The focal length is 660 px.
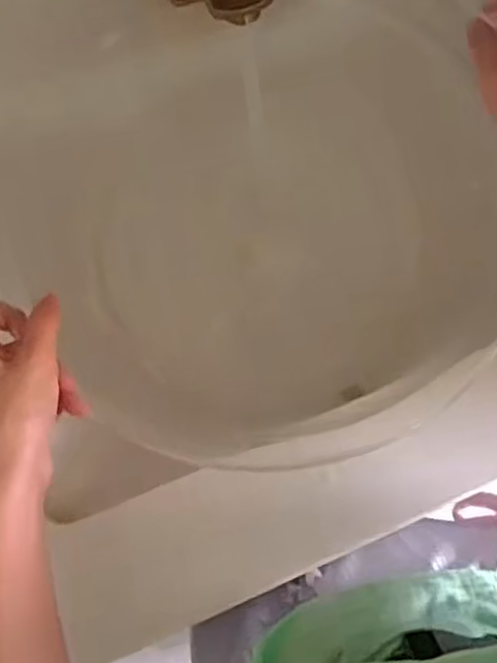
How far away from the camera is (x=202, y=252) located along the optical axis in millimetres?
517

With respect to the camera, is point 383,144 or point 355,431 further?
point 383,144

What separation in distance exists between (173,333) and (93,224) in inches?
4.25

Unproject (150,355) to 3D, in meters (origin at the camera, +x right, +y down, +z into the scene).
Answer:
(-0.071, 0.014, 0.494)

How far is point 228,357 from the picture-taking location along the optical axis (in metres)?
0.493

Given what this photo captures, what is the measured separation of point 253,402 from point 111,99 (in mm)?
273

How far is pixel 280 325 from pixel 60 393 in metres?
0.173

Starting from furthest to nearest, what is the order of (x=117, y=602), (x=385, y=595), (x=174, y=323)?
1. (x=174, y=323)
2. (x=117, y=602)
3. (x=385, y=595)

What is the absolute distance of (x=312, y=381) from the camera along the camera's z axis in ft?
1.577

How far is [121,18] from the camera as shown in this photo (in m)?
0.524

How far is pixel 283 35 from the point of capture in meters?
0.517

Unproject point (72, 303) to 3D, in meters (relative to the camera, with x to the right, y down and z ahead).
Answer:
(-0.129, -0.023, 0.497)

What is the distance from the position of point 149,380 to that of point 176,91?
0.237 meters

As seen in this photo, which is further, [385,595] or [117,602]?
[117,602]

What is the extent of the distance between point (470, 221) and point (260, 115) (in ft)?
0.628

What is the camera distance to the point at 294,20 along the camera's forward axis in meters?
0.514

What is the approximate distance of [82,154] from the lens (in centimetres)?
52.6

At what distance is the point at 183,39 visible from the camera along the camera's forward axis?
1.725ft

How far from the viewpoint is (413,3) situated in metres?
0.498

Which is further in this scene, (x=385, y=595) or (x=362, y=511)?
(x=362, y=511)

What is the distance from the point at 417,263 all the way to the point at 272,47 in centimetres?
21.9

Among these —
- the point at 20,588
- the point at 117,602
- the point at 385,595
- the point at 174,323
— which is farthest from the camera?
the point at 174,323

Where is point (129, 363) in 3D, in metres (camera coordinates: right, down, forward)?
(-0.085, 0.020, 0.490)
